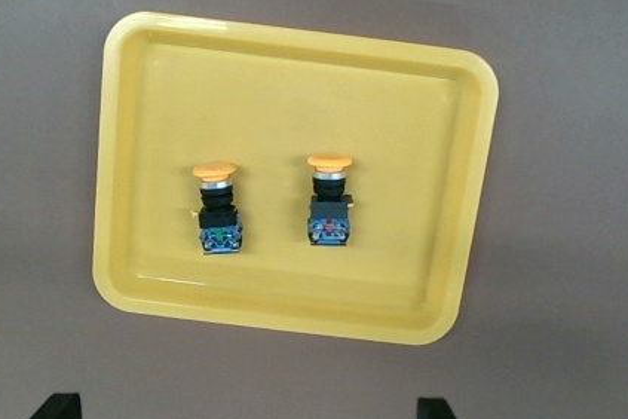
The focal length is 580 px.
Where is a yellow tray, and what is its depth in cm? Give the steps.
Pixel: (257, 97)
Edge pixels: (98, 157), (477, 201)
Apparent size = sqrt((477 - 98)^2 + (201 - 157)^2) = 382 px
Real size: about 33.2 cm
Distance from the camera = focal length * real size / apparent size = 580 * 33.2 / 382 = 50.4 cm
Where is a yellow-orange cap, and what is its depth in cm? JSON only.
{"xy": [216, 171], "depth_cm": 51.1}
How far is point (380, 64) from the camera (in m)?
0.49
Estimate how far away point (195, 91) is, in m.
0.51
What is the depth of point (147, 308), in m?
0.53
